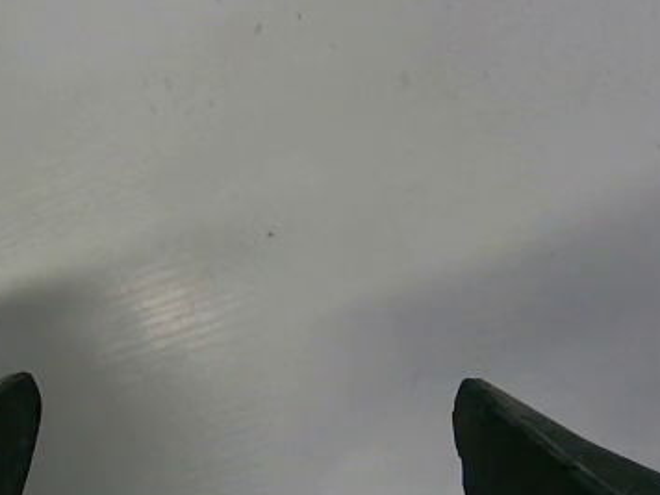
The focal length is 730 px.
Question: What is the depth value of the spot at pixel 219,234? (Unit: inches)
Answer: The depth is 14 inches.

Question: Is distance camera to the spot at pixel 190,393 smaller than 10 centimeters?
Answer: no

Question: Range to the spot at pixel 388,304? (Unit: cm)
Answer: Close to 35 centimeters.

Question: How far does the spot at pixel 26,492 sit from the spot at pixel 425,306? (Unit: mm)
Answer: It comes to 216 millimeters.

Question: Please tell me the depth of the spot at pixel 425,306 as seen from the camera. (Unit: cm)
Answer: I'd estimate 35 centimeters.

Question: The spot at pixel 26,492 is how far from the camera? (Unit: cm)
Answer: 34 centimeters.

